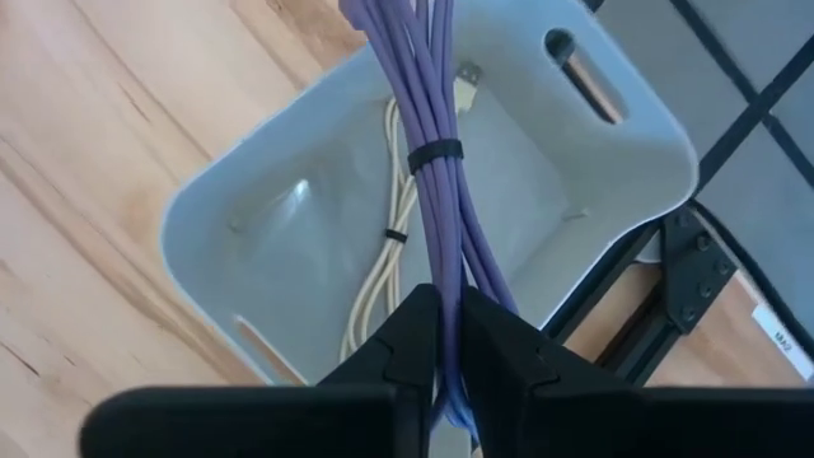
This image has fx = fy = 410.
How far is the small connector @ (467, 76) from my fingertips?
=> 17.0 cm
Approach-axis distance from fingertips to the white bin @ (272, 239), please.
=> 9.5 cm
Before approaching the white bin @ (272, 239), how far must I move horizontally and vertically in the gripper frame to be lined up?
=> Left by 7.7 cm; down by 2.0 cm
